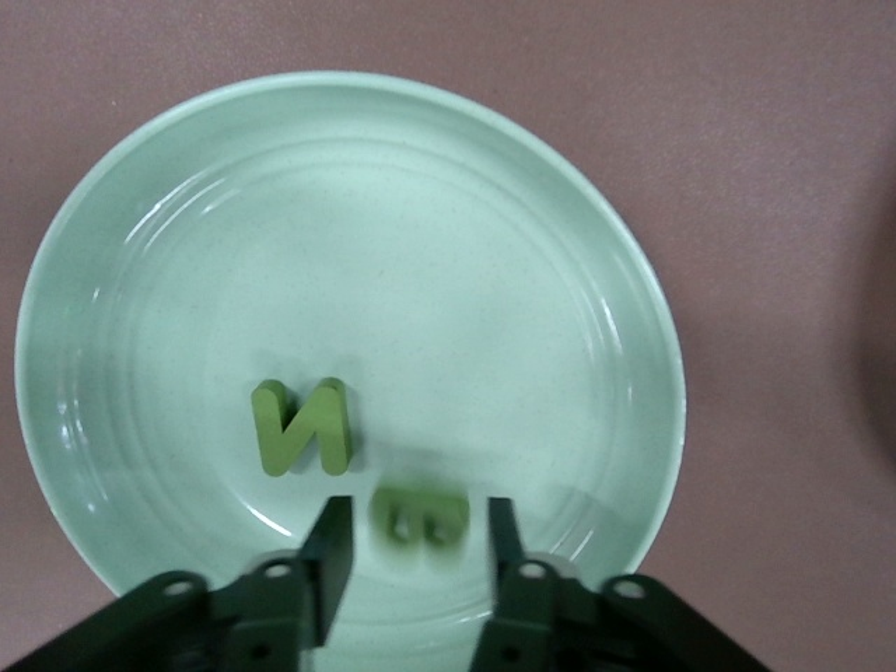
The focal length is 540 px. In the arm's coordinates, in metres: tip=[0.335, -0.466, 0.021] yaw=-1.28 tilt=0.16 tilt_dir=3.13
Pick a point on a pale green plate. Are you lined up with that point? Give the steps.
Pale green plate: at (366, 230)
Going straight down, the gripper lands at: (424, 512)
Offset right in the image ≈ -0.015 m
Offset up in the image ≈ 0.094 m
Image right, in the arm's axes = (cos(yaw), sin(yaw)) = (cos(-1.28), sin(-1.28)) = (0.287, -0.958)
Image up, in the arm's axes = (-sin(yaw), cos(yaw)) = (0.958, 0.287)
Move = offset right × image right + offset up × image up = -0.015 × (0.287, -0.958) + 0.094 × (0.958, 0.287) = (0.086, 0.041) m
Target = tip + move = (0.335, -0.466) + (0.086, 0.041) = (0.421, -0.425) m
Length of the move = √(0.086² + 0.041²) = 0.095 m
Lined up (within 0.02 m)? 0.095 ≥ 0.02, so no
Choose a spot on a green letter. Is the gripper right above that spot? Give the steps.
Green letter: at (322, 416)
Going straight down, the gripper lands at: (424, 512)
Offset right in the image ≈ -0.031 m
Offset up in the image ≈ 0.036 m
Image right, in the arm's axes = (cos(yaw), sin(yaw)) = (cos(-1.28), sin(-1.28)) = (0.287, -0.958)
Image up, in the arm's axes = (-sin(yaw), cos(yaw)) = (0.958, 0.287)
Move = offset right × image right + offset up × image up = -0.031 × (0.287, -0.958) + 0.036 × (0.958, 0.287) = (0.026, 0.040) m
Target = tip + move = (0.335, -0.466) + (0.026, 0.040) = (0.361, -0.426) m
Length of the move = √(0.026² + 0.040²) = 0.048 m
Lined up (within 0.02 m)? 0.048 ≥ 0.02, so no
